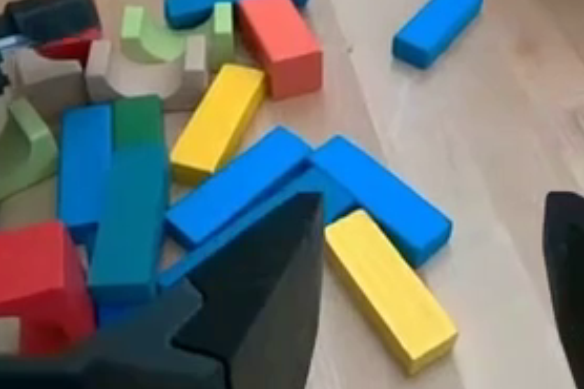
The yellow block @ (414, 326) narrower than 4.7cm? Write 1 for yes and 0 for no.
1
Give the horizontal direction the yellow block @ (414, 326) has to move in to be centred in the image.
left
